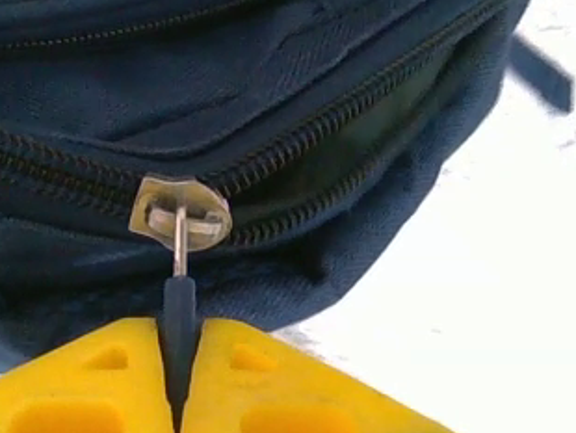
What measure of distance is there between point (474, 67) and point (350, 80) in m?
0.04

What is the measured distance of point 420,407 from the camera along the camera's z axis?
0.793 ft

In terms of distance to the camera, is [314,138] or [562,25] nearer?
[314,138]

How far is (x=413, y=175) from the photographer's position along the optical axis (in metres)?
0.14

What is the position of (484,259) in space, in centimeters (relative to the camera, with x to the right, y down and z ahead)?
(7.1, 1.5, 28.5)

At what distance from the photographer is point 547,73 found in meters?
0.36

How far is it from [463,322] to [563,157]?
0.380 feet

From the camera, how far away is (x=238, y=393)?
0.246 feet

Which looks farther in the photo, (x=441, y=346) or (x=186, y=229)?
(x=441, y=346)

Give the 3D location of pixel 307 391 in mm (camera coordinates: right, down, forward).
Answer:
(2, 17, 76)

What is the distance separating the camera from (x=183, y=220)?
0.09 meters

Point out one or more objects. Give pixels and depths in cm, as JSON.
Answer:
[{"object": "metal slider", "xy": [183, 209], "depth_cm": 9.1}]

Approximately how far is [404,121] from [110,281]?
58 millimetres

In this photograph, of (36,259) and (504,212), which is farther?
(504,212)

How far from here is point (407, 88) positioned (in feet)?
0.43

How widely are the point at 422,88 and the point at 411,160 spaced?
0.045ft

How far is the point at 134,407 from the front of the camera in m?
0.07

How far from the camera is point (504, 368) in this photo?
0.27 metres
